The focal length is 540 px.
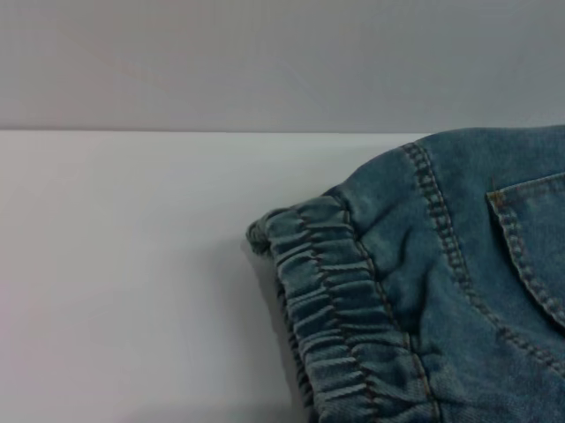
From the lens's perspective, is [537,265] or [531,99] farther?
[531,99]

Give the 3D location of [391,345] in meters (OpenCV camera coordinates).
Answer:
(0.045, 0.051, 0.210)

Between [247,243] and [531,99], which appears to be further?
[531,99]

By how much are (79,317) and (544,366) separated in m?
0.187

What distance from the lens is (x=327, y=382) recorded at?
0.196m

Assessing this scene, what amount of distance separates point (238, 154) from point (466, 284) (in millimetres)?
145

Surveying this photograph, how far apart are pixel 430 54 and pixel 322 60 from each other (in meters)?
0.068

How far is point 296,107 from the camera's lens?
33.9 centimetres

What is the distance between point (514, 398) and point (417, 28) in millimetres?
209

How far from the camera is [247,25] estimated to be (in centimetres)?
29.2

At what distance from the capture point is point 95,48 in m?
0.285

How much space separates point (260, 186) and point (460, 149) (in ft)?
0.370

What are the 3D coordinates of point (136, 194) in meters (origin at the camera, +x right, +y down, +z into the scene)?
(-0.071, -0.010, 0.275)

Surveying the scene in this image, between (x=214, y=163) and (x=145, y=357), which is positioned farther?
(x=214, y=163)

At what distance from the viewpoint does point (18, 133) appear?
302 mm

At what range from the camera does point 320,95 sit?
337 millimetres

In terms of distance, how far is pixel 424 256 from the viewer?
0.252 meters

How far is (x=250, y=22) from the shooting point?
0.291 metres

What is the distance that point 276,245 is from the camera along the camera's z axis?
0.241 m

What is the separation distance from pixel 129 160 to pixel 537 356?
0.721ft

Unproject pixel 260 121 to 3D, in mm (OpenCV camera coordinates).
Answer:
(-10, -59, 341)
